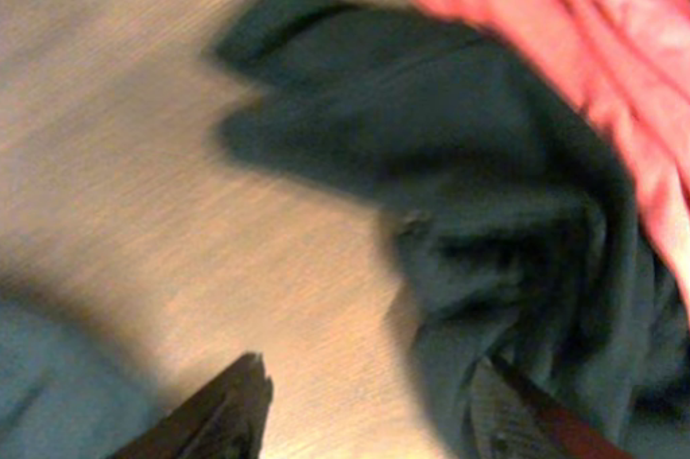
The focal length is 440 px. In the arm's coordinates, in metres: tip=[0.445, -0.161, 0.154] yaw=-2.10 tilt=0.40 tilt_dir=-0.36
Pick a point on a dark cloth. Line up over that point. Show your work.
Dark cloth: at (410, 117)
Spot straight below the gripper: (389, 267)
Gap right in the picture ≈ 0.010 m
Gap up in the picture ≈ 0.082 m
Picture right, in the arm's axes = (cos(yaw), sin(yaw)) = (cos(-2.10), sin(-2.10)) = (-0.505, -0.863)
Picture up, in the arm's axes = (-sin(yaw), cos(yaw)) = (0.863, -0.505)
Move = gap right × picture right + gap up × picture up = 0.010 × (-0.505, -0.863) + 0.082 × (0.863, -0.505) = (0.066, -0.050) m
New position = tip + move = (0.445, -0.161) + (0.066, -0.050) = (0.511, -0.211) m
Length of the move = √(0.066² + (-0.050)²) = 0.083 m
Lined up already (within 0.02 m)? 0.083 ≥ 0.02, so no
